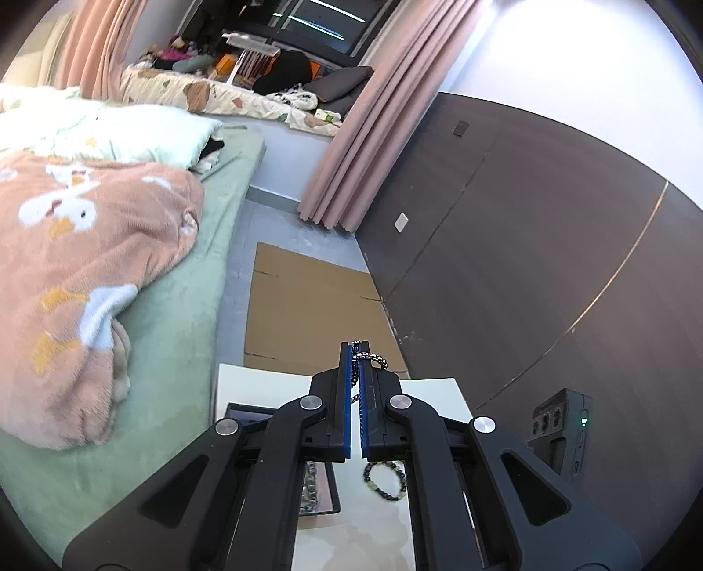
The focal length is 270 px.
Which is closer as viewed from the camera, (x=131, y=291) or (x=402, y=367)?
(x=131, y=291)

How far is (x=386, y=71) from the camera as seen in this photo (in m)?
1.134

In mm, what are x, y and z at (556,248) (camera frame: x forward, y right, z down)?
(675, 650, -108)

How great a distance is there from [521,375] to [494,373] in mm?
108

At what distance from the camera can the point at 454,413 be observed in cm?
44.0

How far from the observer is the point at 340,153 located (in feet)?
4.676

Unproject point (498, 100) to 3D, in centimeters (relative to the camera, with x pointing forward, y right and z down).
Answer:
(100.0, 75.4, -93.4)

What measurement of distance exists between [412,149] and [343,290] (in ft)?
3.244

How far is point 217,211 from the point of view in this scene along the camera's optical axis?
0.579 m

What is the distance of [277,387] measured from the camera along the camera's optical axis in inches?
13.16

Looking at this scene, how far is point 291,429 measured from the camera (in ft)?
0.220

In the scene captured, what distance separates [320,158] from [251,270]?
2.871 feet

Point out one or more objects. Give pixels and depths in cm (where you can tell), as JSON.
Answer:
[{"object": "white table", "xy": [273, 382], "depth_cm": 33.6}, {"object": "silver chain necklace", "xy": [371, 358]}, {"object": "dark wall panel", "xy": [527, 220], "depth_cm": 79.0}, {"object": "pink blanket", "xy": [88, 246]}]

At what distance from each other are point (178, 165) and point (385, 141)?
1.279 m

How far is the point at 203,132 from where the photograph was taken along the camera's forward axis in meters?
0.634

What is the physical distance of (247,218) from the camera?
1.471 m

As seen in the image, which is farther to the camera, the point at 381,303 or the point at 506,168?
the point at 381,303

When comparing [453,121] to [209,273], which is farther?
[453,121]
